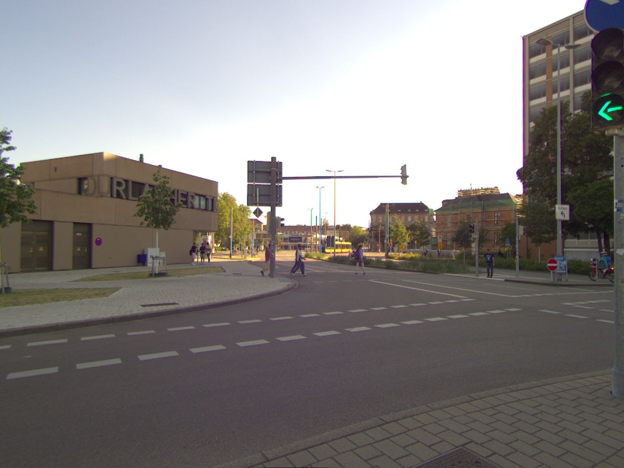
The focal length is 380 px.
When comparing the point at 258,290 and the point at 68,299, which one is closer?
the point at 68,299

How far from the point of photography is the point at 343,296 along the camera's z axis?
1140 cm

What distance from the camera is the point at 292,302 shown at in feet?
32.8

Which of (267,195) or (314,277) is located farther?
(267,195)

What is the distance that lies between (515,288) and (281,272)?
40.8 ft

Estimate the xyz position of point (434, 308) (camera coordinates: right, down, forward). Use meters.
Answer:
(2.92, 1.71, 9.29)

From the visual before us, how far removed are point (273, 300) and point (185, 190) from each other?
2527cm

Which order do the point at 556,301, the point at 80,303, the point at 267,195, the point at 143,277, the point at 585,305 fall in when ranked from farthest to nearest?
the point at 267,195 > the point at 143,277 > the point at 556,301 > the point at 585,305 > the point at 80,303

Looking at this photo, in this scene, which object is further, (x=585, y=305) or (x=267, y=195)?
(x=267, y=195)

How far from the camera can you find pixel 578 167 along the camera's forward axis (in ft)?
119

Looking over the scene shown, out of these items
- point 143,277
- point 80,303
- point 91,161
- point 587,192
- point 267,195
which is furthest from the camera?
point 587,192

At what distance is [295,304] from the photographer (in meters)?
9.94

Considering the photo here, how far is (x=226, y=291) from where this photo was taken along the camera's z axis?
11.8 m

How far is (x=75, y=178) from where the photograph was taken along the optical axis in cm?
2615

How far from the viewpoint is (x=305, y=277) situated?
18.9 meters

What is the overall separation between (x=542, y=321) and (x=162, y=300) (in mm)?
8742

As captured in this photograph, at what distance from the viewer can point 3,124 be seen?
13.6 metres

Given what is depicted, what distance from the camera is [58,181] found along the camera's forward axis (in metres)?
26.7

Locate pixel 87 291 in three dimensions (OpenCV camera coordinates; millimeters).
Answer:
(-7482, 1843, 12490)

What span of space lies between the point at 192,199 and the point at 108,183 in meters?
8.65

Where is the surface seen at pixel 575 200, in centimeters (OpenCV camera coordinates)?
(2342, -287, 3525)

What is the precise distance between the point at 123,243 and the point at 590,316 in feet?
87.9

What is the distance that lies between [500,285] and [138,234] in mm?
24064
